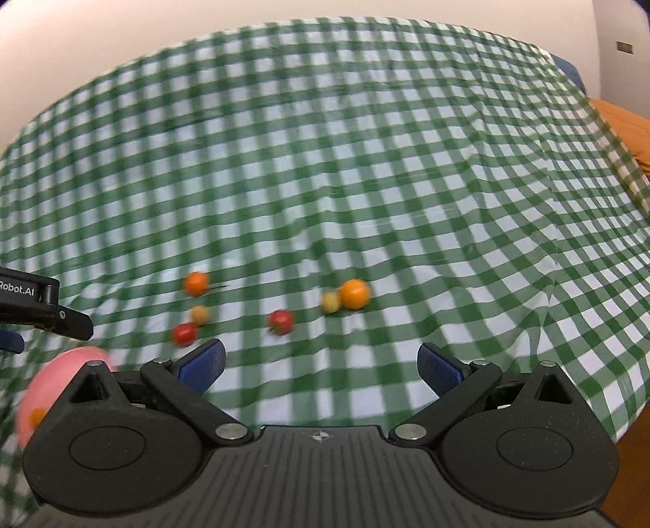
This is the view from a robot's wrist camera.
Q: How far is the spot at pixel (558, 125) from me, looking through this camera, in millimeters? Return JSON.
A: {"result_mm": 554}
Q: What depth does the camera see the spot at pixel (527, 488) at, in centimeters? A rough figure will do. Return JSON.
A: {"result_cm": 3}
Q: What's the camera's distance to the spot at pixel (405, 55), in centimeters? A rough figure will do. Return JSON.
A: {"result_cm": 55}
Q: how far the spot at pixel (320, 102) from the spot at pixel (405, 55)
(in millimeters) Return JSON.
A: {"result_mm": 248}
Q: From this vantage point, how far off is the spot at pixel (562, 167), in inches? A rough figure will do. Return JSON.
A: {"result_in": 20}
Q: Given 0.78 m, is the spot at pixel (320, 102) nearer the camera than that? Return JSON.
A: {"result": true}
